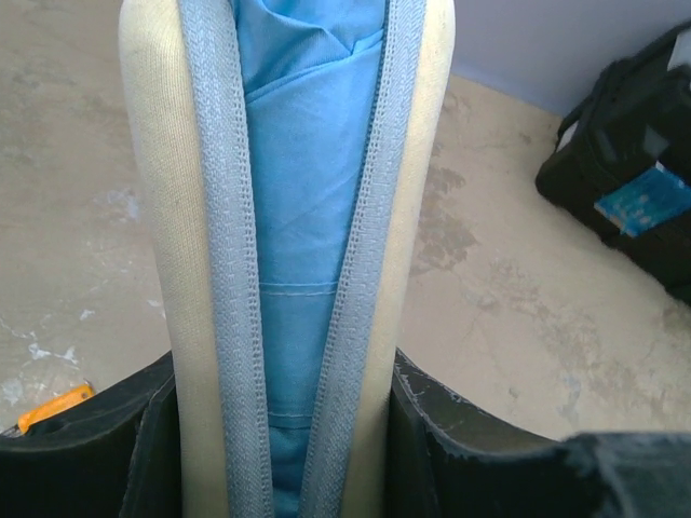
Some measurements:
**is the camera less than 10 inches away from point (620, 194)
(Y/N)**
N.

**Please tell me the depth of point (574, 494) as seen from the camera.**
35 millimeters.

